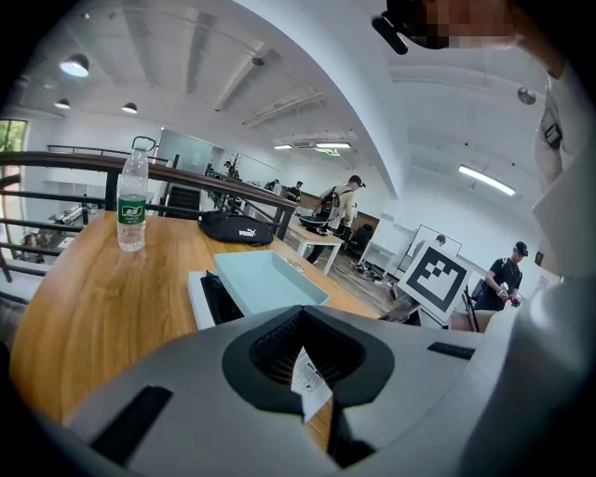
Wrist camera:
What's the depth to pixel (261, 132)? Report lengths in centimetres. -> 488.8 cm
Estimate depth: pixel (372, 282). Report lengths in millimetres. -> 2825 mm
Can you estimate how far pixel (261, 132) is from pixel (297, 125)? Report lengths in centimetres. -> 195.6 cm
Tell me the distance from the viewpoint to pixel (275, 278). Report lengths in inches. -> 12.4 in
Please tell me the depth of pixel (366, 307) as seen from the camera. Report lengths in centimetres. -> 52.0 cm
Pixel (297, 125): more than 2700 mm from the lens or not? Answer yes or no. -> Yes
